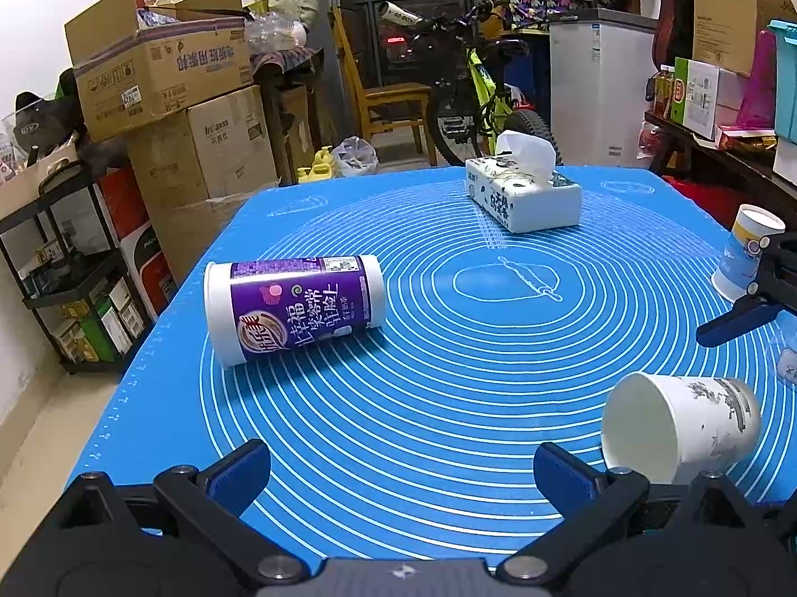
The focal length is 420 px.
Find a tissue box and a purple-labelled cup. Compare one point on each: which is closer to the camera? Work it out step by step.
Tissue box: at (522, 198), depth ≈ 40.1 cm
Purple-labelled cup: at (292, 310), depth ≈ 27.5 cm
Depths: 27.5 < 40.1
Answer: purple-labelled cup
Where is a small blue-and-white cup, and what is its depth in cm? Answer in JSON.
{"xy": [746, 248], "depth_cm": 27.7}
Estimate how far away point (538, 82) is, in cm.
181.8
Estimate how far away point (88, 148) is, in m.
0.781
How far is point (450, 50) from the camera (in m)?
1.311
